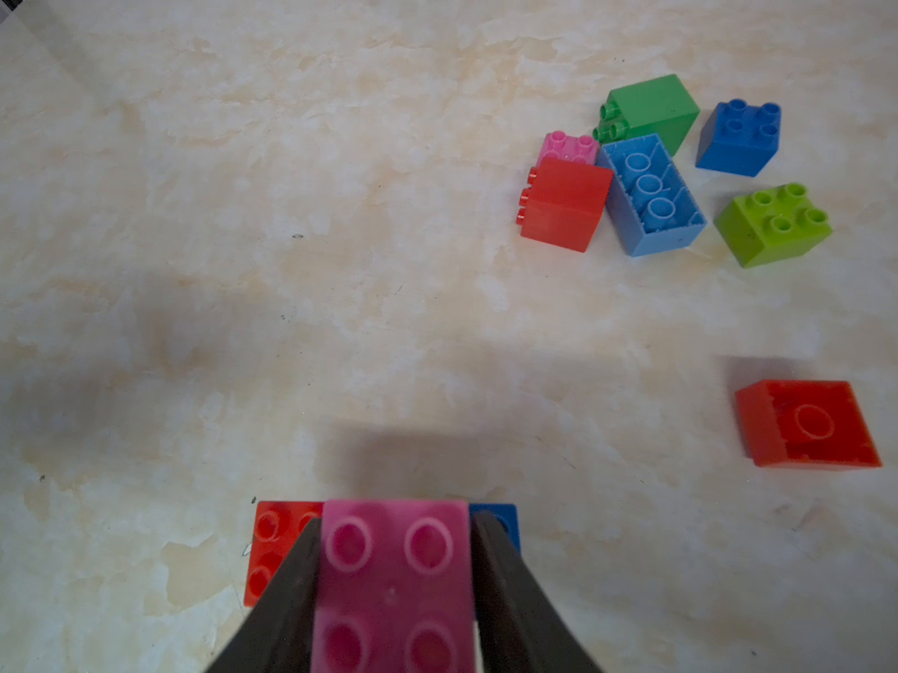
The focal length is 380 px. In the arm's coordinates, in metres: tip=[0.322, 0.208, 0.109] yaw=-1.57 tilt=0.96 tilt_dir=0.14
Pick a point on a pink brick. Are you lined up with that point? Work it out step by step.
Pink brick: pixel (394, 588)
Spot straight below the gripper: (403, 538)
Offset right in the picture ≈ 0.000 m
Offset up in the picture ≈ -0.009 m
Picture right, in the arm's axes = (cos(yaw), sin(yaw)) = (cos(-1.57), sin(-1.57)) = (0.001, -1.000)
Picture up, in the arm's axes = (-sin(yaw), cos(yaw)) = (1.000, 0.001)
Move = offset right · picture right + offset up · picture up = 0.000 · (0.001, -1.000) + (-0.009) · (1.000, 0.001) = (-0.009, 0.000) m
Target = tip + move = (0.322, 0.208) + (-0.009, 0.000) = (0.313, 0.208) m
Length of the move = √((-0.009)² + 0.000²) = 0.009 m
Lined up (within 0.02 m)? 0.009 < 0.02, so yes
